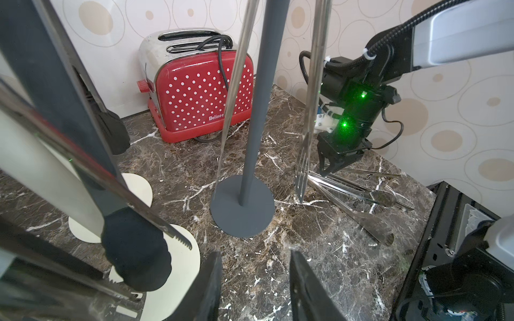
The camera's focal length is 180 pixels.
<question>How far do I shift left or right to line up with the red toaster?
(A) right 15.1cm
(B) left 15.1cm</question>
<answer>B</answer>
<question>in the cam frame, jaws up or down toward the red toaster
(A) up
(B) down</question>
<answer>A</answer>
<question>How far should the end effector advance along its axis to be level with the red toaster?
(A) 143.7cm
(B) 70.3cm
(C) 34.4cm</question>
<answer>C</answer>
